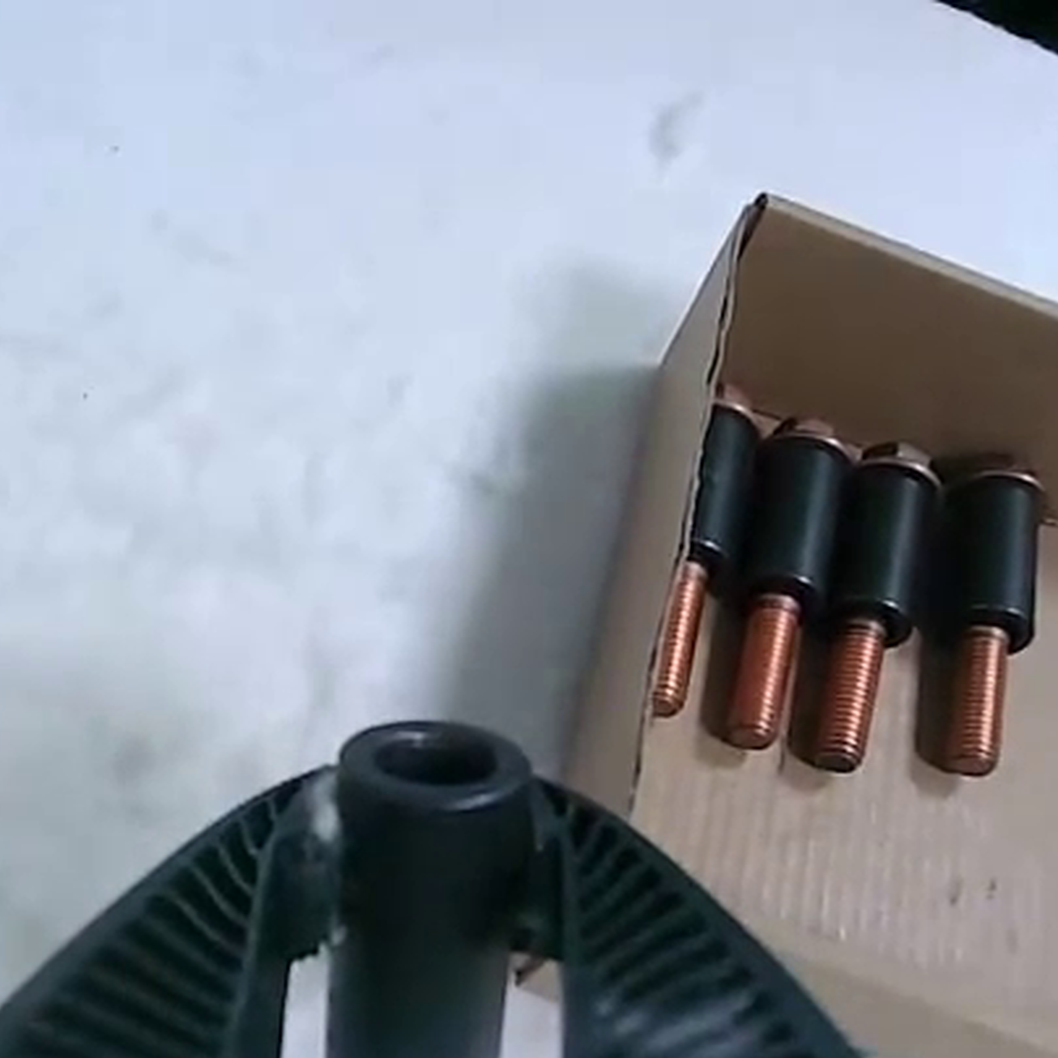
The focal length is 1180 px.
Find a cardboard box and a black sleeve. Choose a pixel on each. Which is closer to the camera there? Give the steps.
Cardboard box: at (983, 340), depth ~ 23.4 cm
Black sleeve: at (421, 918), depth ~ 12.4 cm
Compare the depths: 12.4 < 23.4
Answer: black sleeve
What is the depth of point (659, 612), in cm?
19.4
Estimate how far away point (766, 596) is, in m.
0.236
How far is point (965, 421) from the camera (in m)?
0.251
